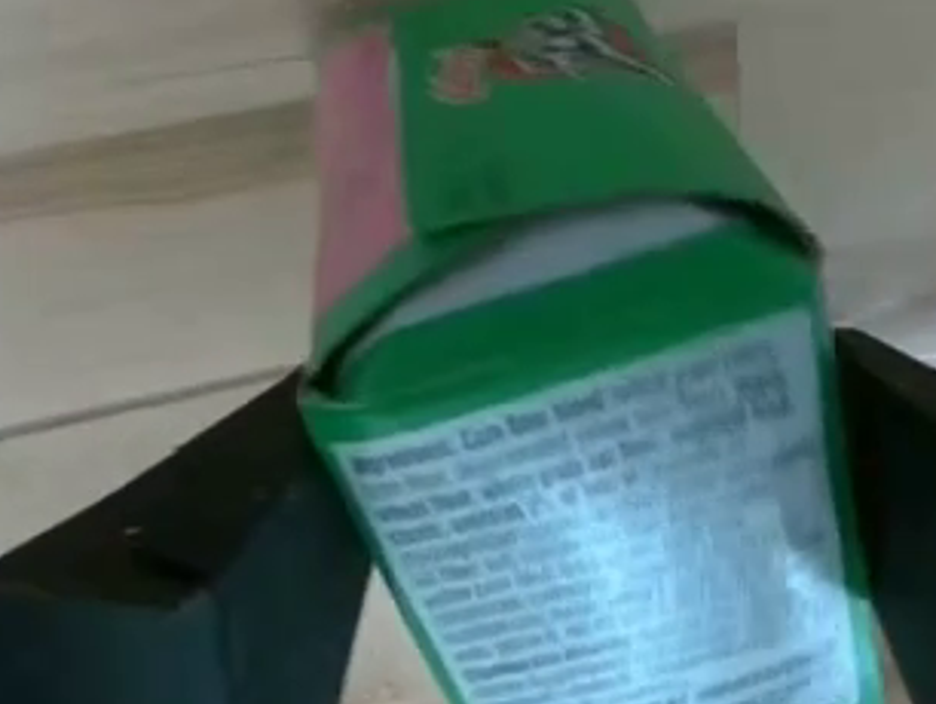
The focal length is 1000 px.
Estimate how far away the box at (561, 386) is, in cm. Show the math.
Actual size ≈ 4.1 cm
Opposite edges: (308, 423), (829, 348)
Size in the image = √((829 - 308)² + (423 - 348)²) = 526 px
Distance = focal length · actual size / size in the image = 1000 · 4.1 / 526 = 7.8 cm
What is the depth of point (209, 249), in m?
0.15
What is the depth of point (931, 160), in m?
0.17
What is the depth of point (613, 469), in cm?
7.9
